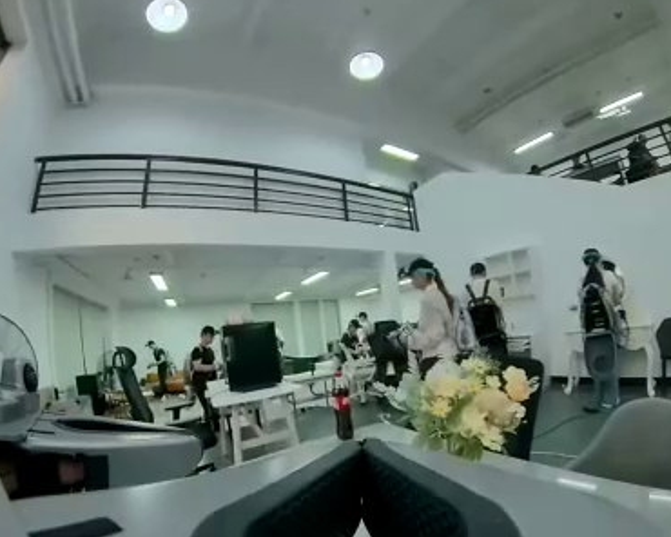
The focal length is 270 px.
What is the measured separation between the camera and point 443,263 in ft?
14.166

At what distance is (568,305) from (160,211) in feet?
16.905

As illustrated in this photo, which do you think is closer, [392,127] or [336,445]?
[336,445]

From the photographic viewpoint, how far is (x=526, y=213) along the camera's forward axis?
10.566 feet

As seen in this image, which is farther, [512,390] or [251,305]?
[251,305]

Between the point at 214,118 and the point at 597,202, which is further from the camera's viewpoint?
the point at 214,118

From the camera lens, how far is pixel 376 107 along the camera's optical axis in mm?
5080

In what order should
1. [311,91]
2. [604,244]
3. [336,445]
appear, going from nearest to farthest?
[336,445] → [604,244] → [311,91]

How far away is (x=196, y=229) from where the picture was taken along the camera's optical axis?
331.3cm

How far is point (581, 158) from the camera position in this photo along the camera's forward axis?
3832mm

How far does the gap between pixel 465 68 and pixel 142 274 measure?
6838mm

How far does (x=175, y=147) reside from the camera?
361.2cm

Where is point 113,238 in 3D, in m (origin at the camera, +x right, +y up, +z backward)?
(-2.648, 0.423, -2.864)

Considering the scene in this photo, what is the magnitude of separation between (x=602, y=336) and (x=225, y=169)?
502.8 cm

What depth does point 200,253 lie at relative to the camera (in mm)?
3685

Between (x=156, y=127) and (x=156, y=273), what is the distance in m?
2.218

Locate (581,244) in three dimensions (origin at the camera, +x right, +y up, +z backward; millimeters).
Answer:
(2938, 391, -2599)

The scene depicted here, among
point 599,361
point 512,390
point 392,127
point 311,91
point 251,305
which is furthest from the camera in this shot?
point 251,305

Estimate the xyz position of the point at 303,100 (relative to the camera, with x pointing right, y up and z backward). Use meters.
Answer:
(-0.587, 2.942, -4.536)

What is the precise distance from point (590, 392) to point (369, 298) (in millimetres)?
5420

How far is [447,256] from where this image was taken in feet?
13.985

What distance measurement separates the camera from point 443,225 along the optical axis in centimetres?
440.8

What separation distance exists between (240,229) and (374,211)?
7.878 ft
